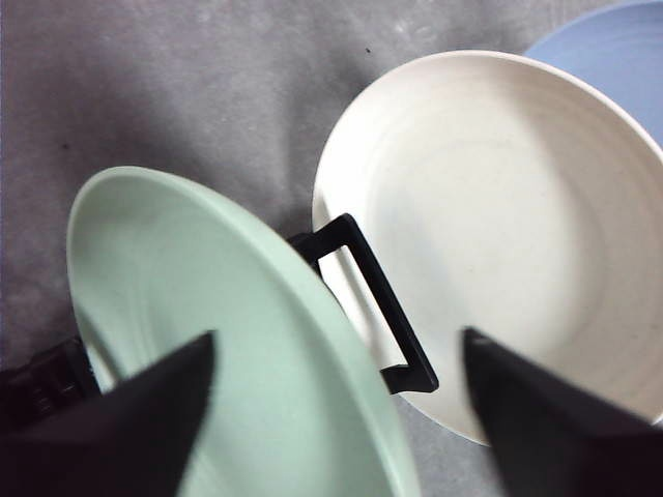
In camera coordinates, the spot at pixel (x=342, y=323) has a depth of 0.12 m.
The camera depth at the spot at pixel (x=486, y=465) is 0.33 m.
Of the spot at pixel (x=387, y=271) and the spot at pixel (x=490, y=77), the lower depth value goes to the spot at pixel (x=490, y=77).
